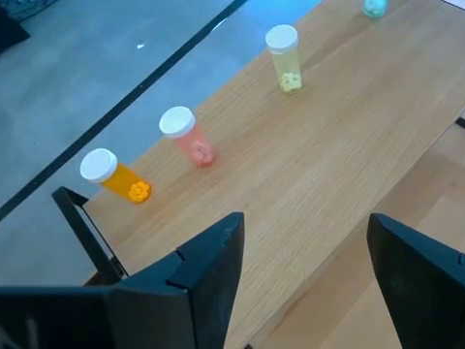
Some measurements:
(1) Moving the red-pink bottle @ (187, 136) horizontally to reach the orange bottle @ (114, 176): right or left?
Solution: left
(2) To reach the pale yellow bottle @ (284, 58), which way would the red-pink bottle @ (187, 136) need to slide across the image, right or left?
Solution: right
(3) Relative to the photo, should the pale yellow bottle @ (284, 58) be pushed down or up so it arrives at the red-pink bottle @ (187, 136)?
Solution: down
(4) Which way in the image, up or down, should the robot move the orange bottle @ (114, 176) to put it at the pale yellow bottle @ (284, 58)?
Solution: up
